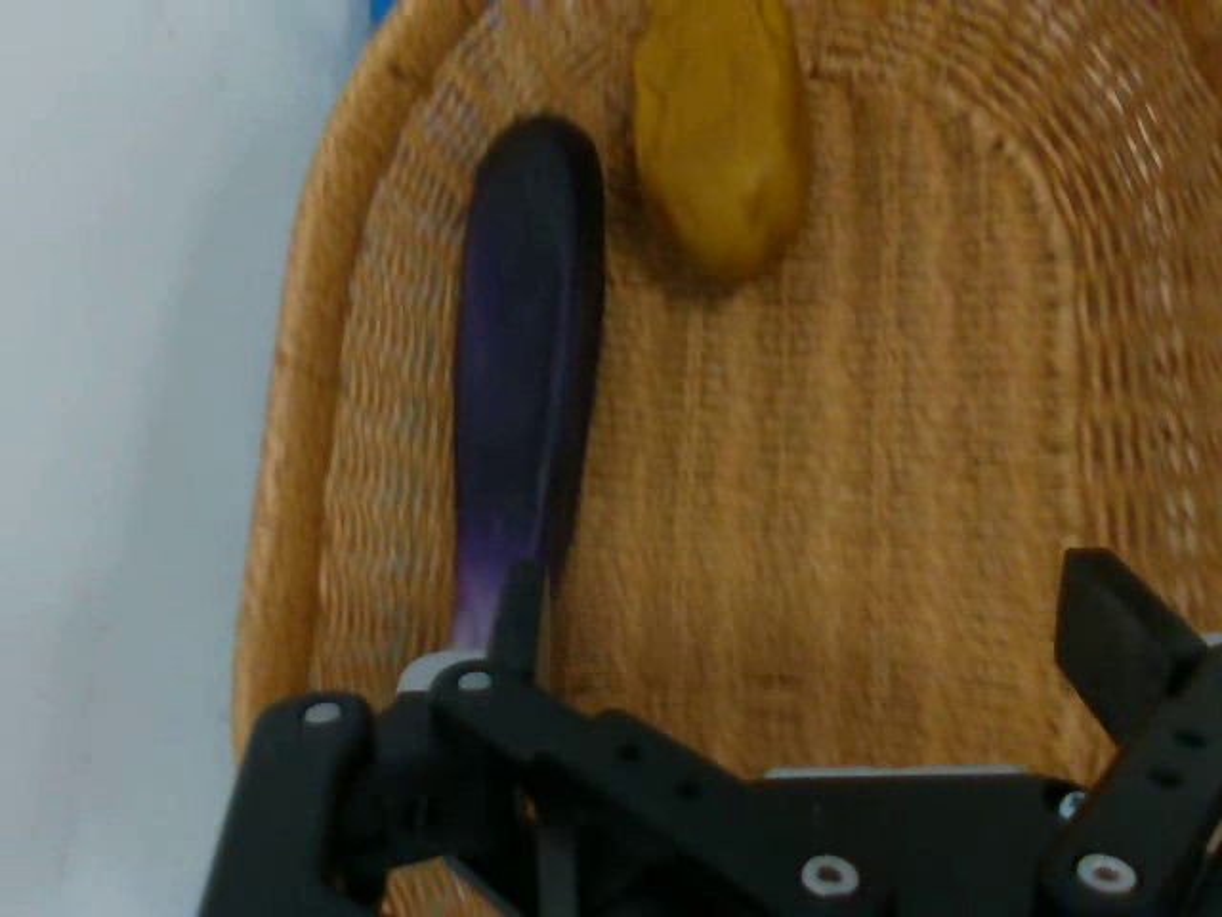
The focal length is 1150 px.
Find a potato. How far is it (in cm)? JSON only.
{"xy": [724, 134], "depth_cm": 32.1}
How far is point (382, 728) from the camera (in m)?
0.137
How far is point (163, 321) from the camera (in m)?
0.418
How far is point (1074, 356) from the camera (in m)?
0.317
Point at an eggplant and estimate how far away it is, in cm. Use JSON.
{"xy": [526, 365], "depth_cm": 33.6}
